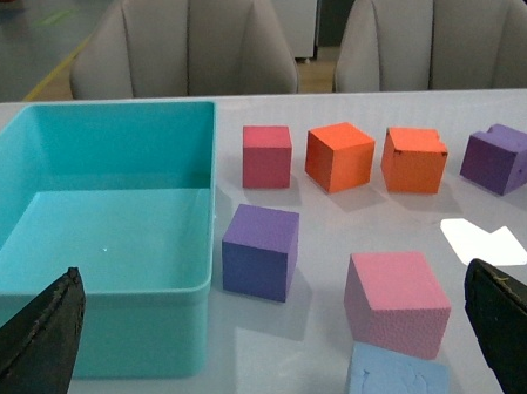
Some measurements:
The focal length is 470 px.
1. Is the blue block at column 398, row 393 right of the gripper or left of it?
right
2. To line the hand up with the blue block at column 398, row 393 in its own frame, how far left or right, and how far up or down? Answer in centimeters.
right by 9.8; down by 18.5
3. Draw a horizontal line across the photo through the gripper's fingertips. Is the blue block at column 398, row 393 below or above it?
below
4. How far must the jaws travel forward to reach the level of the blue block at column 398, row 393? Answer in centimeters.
9.4
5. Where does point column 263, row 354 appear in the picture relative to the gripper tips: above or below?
below
